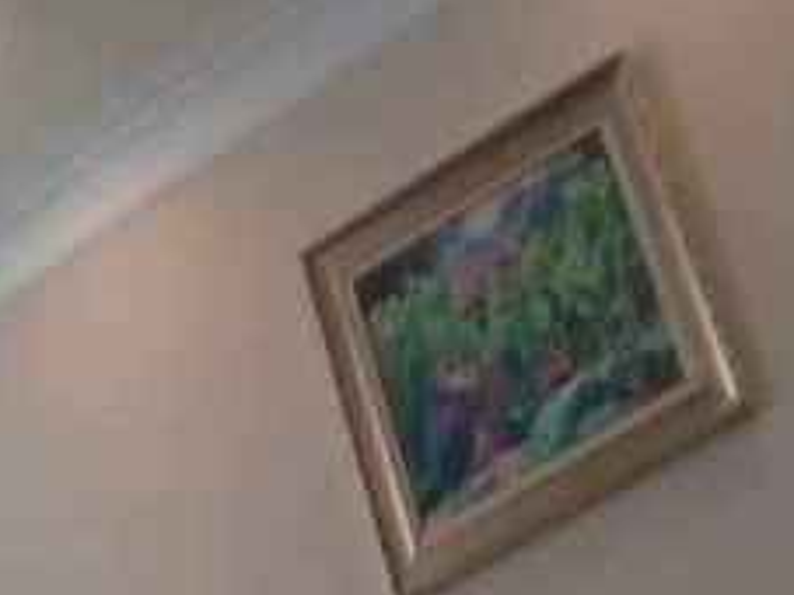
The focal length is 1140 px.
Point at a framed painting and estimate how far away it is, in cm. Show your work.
Pixel: (533, 327)
Opposite edges: (350, 425), (687, 233)
Apparent span = √((687 − 350)² + (425 − 233)²) = 388 px
Actual span ≈ 77.9 cm
Depth = focal length × actual span / apparent span = 1140 × 77.9 / 388 = 228.9 cm
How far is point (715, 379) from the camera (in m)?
2.288
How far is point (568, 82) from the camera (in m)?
2.480
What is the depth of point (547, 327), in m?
2.426
